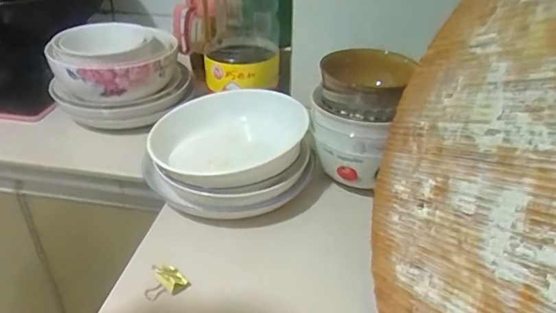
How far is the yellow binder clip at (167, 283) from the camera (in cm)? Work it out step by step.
Opposite edges: (144, 294), (190, 283)
Actual size ≈ 4.9 cm
Apparent size = sqrt((190 - 144)^2 + (294 - 283)^2) = 47 px
Focal length ≈ 490 px
Depth = focal length * actual size / apparent size = 490 * 4.9 / 47 = 51.1 cm
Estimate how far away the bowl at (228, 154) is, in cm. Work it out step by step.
Opposite edges: (142, 161), (314, 161)
Actual size ≈ 22.9 cm
Apparent size = 314 - 142 = 172 px
Depth = focal length * actual size / apparent size = 490 * 22.9 / 172 = 65.2 cm
